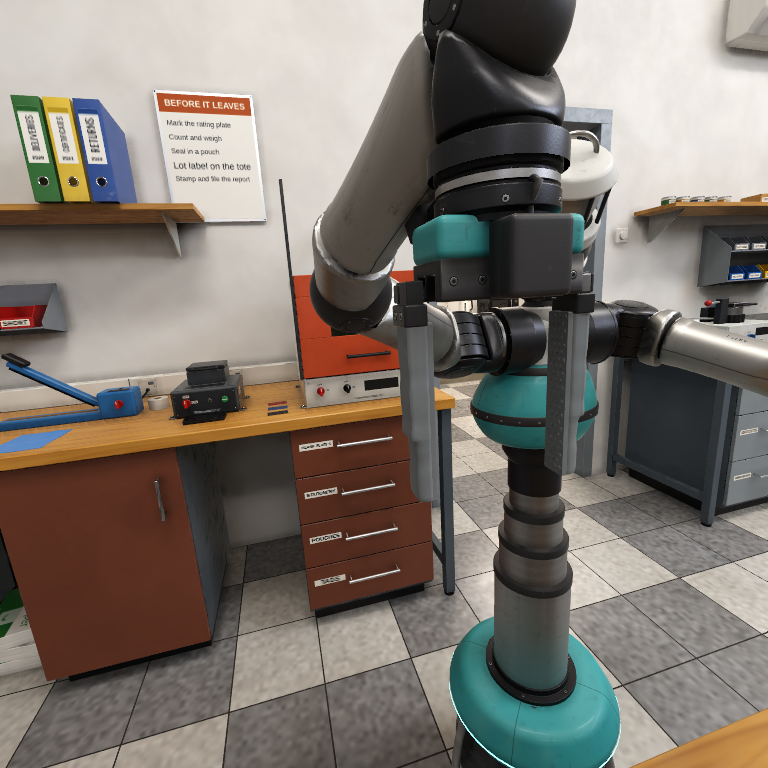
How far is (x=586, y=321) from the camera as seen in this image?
0.737 ft

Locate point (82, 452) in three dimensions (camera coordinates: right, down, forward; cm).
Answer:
(-88.3, 20.1, 115.8)

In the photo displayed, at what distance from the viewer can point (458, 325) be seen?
633 mm

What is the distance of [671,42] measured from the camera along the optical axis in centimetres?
215.7

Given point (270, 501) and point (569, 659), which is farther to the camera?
point (270, 501)

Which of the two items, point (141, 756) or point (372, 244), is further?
point (141, 756)

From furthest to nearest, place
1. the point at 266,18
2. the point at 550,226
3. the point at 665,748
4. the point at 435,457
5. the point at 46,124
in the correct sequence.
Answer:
1. the point at 266,18
2. the point at 46,124
3. the point at 665,748
4. the point at 435,457
5. the point at 550,226

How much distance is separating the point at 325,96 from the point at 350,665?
2.299 metres

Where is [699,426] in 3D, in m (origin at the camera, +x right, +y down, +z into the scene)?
(1.650, 0.222, 2.069)

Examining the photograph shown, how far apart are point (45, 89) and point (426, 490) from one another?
219.8 cm

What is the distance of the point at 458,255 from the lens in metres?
0.187

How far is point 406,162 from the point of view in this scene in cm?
23.3

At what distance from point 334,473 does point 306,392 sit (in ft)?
0.996

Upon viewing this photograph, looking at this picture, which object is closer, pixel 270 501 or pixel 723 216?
pixel 270 501

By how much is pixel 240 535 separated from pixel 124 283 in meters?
1.329

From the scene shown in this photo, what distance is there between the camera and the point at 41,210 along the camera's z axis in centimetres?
137.5

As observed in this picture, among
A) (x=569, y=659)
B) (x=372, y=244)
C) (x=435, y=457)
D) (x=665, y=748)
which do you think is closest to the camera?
(x=435, y=457)

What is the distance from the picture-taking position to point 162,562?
51.30 inches

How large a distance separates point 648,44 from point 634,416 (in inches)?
80.90

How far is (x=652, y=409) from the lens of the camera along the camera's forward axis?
2.323m

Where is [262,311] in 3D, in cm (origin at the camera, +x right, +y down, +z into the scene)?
(-57.7, -34.4, 187.7)

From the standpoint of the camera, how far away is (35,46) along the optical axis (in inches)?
58.40

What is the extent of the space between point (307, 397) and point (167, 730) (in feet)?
3.570
